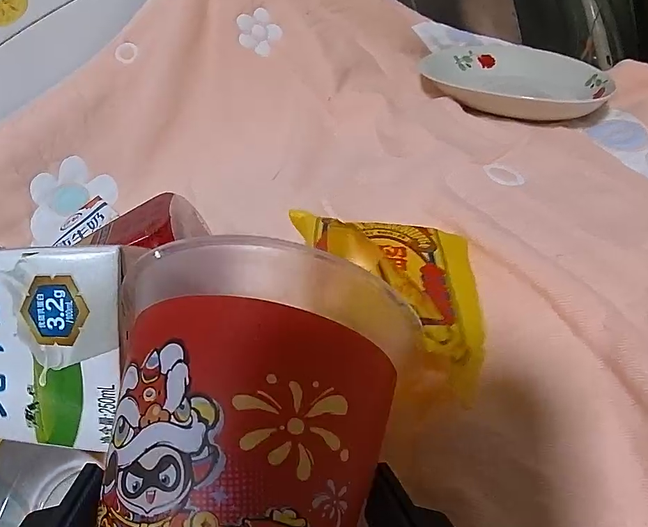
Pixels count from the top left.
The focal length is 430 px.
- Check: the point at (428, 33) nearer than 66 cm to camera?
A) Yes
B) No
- A
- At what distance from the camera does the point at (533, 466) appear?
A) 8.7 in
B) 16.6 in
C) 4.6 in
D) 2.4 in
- C
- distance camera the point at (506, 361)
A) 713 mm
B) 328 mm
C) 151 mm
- C
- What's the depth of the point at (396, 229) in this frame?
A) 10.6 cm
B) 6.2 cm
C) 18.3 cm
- C
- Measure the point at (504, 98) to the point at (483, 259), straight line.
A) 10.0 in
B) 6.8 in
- B
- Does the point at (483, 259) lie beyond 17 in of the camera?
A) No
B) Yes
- A
